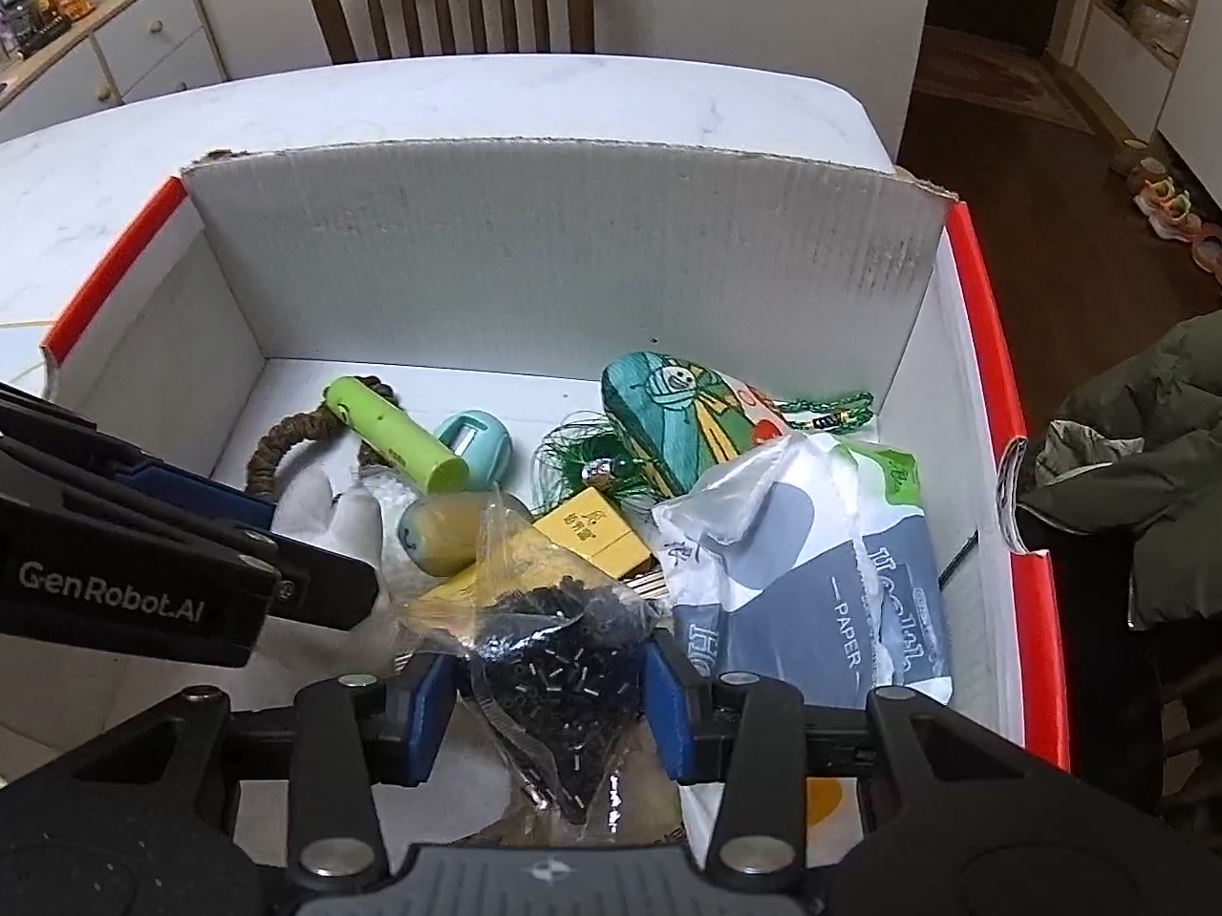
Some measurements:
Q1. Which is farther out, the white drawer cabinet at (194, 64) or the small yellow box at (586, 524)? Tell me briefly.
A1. The white drawer cabinet is the farther one.

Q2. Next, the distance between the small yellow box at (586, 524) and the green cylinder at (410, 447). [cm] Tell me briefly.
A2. Roughly 6.4 centimeters.

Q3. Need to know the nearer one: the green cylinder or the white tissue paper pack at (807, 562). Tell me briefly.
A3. The white tissue paper pack.

